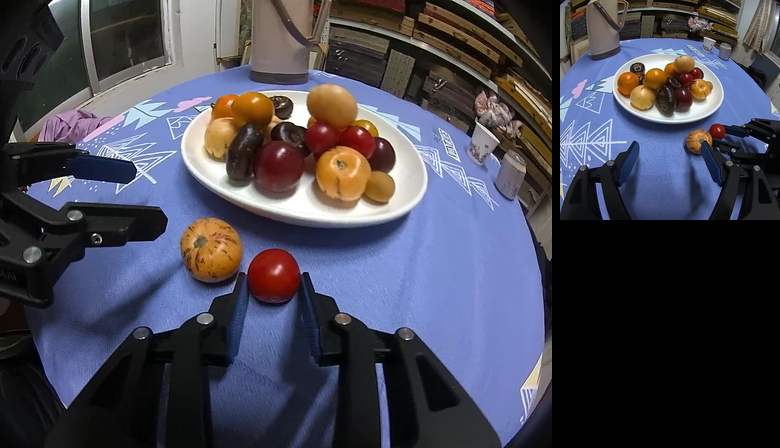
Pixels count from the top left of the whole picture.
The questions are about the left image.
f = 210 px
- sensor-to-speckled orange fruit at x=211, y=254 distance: 4 inches.
